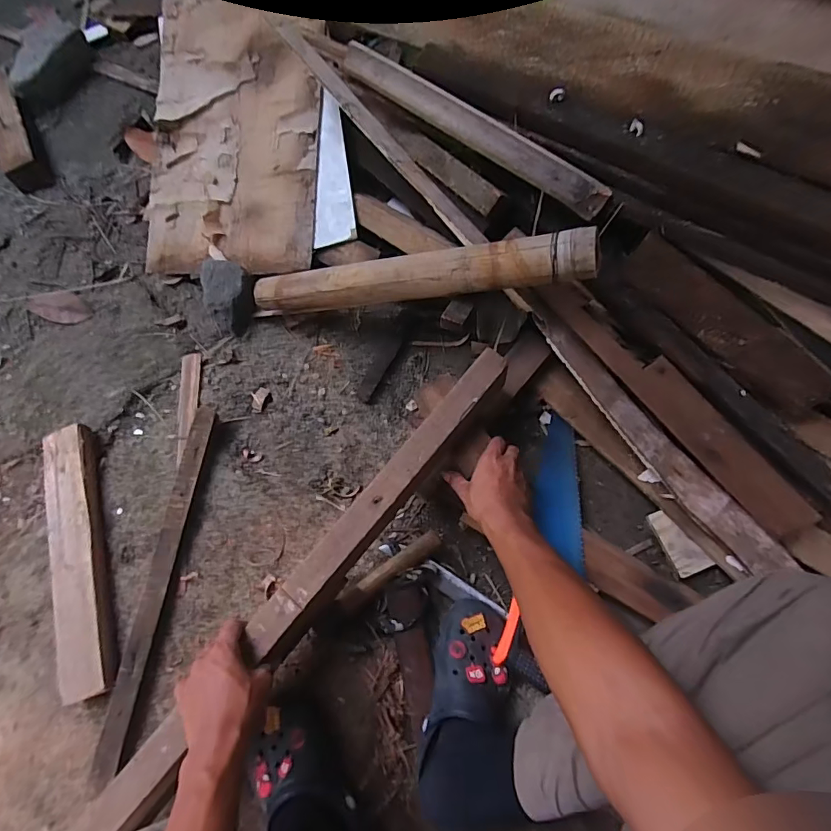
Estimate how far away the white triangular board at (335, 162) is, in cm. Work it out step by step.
Edges: (326, 90), (326, 248)
True size ≈ 27.3 cm
Size in the image = 248 - 90 = 158 px
Focal length ≈ 470 px
Depth = focal length × true size / size in the image = 470 × 27.3 / 158 = 81.2 cm
